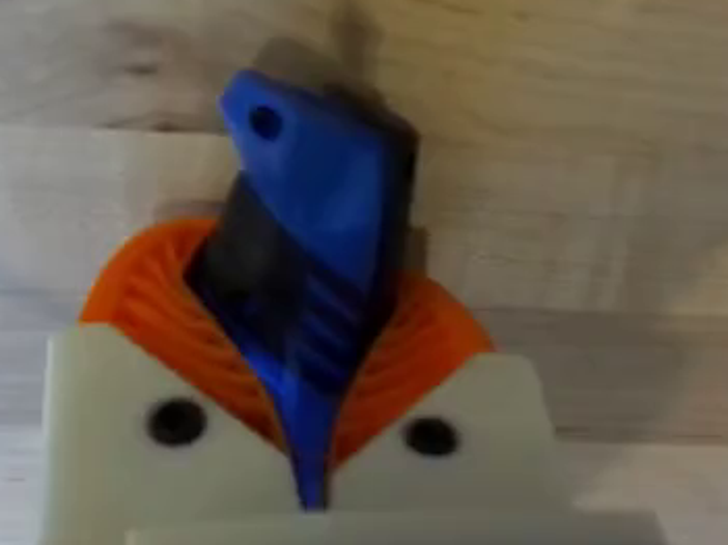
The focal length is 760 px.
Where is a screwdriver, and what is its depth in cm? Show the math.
Pixel: (322, 202)
Edges: (190, 272), (394, 310)
Apparent size = sqrt((394 - 190)**2 + (310 - 272)**2) = 208 px
Actual size ~ 4.9 cm
Depth = focal length * actual size / apparent size = 760 * 4.9 / 208 = 17.9 cm
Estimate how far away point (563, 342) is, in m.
0.22
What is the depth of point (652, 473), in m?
0.24
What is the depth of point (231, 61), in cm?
18.0
